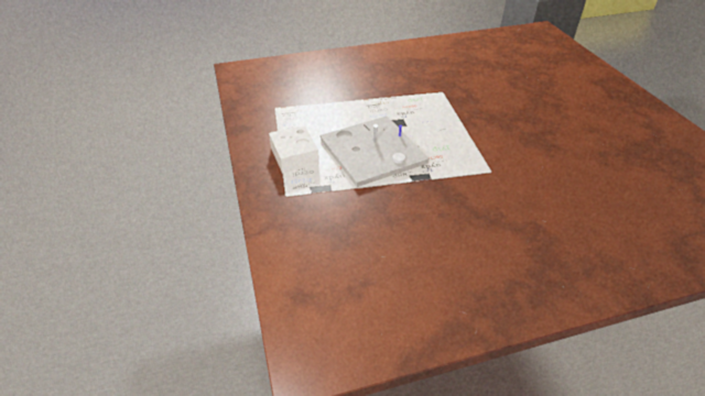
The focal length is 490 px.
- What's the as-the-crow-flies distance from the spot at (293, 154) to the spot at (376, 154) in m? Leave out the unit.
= 0.186
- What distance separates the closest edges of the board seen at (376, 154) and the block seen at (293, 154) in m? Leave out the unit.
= 0.031
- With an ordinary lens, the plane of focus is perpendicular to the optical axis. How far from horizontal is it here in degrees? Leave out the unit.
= 47
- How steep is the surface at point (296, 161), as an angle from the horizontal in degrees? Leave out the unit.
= 89
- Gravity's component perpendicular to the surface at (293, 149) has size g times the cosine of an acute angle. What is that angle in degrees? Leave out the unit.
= 3
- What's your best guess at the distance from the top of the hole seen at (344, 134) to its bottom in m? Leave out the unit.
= 0.007
